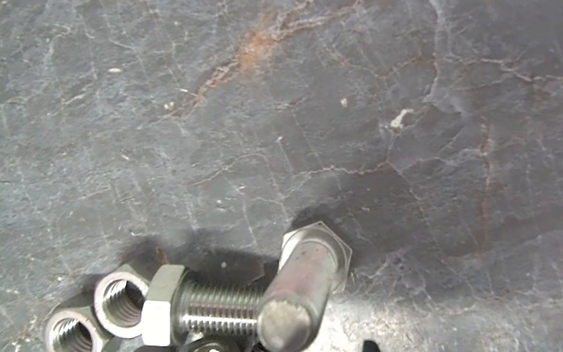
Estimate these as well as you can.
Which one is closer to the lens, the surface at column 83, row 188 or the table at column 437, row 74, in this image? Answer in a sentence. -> The table at column 437, row 74 is closest.
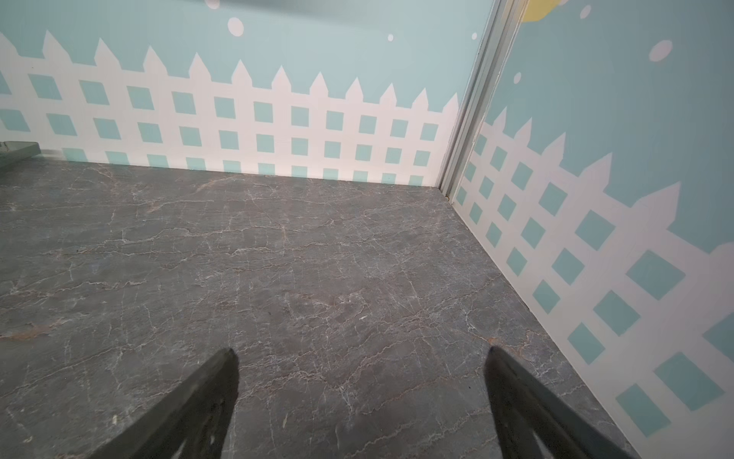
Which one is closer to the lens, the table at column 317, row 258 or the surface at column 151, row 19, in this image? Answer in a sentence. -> The table at column 317, row 258 is closest.
